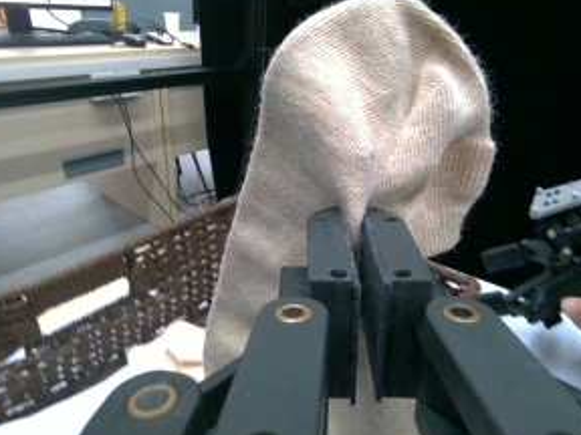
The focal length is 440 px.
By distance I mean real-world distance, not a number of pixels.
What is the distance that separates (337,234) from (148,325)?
1.228ft

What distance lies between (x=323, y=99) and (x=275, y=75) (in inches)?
0.55

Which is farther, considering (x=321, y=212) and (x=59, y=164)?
(x=59, y=164)

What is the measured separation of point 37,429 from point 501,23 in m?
1.127

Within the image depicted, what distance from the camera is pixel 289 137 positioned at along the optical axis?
0.110 metres

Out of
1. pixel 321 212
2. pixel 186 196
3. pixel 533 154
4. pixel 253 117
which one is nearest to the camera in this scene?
pixel 321 212

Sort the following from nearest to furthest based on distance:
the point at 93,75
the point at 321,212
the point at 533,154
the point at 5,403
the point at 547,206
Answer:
the point at 321,212 < the point at 5,403 < the point at 547,206 < the point at 533,154 < the point at 93,75

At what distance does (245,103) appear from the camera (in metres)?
1.593

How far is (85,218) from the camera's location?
195.6 centimetres

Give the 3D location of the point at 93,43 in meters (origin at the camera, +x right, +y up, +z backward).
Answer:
(-0.698, 0.621, -1.580)

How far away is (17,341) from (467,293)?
342 mm

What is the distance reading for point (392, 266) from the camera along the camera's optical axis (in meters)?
0.081

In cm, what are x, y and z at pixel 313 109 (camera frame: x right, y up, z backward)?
(0.5, 2.4, -9.9)

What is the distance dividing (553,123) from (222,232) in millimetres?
852

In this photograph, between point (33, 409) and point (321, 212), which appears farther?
point (33, 409)

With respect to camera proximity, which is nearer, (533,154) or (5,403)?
(5,403)

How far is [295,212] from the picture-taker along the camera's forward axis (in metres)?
0.119

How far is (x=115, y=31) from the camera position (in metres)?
1.779

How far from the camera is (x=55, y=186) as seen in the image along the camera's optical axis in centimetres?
148.4

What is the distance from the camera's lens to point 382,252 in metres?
0.086

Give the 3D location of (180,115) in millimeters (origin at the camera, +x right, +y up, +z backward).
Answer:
(-432, 402, -1747)

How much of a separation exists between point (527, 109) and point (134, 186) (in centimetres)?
154.1

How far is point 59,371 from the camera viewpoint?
367mm
